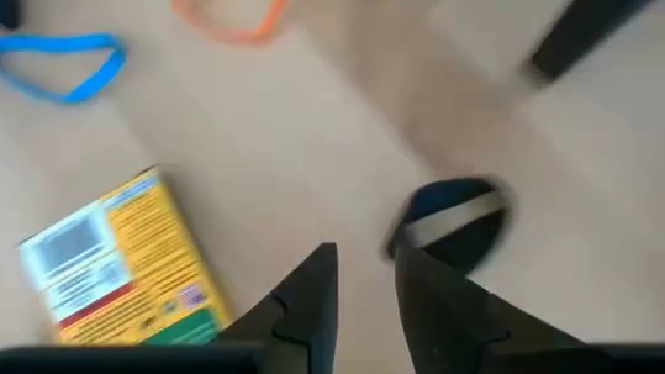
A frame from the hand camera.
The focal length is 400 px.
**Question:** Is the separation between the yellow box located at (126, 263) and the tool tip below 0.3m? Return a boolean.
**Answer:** true

